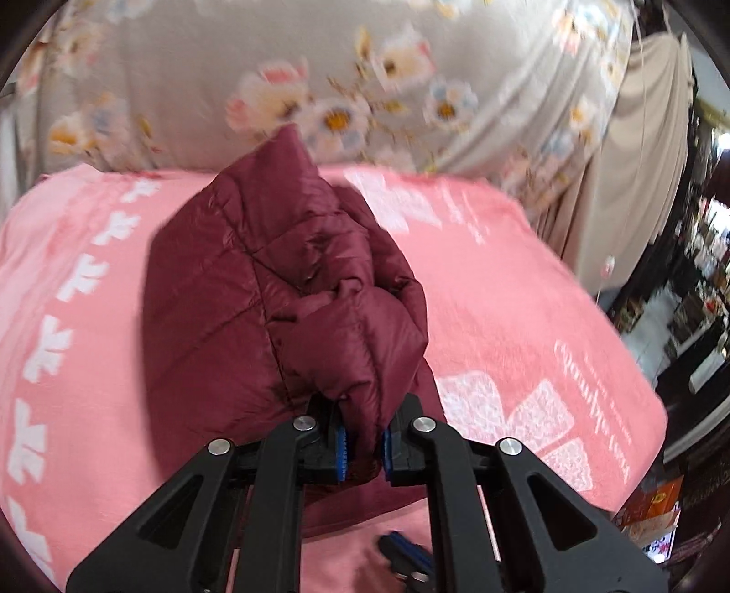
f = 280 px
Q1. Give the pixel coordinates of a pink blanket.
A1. (525, 292)

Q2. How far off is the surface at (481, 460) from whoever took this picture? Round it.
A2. Looks like 6 cm.

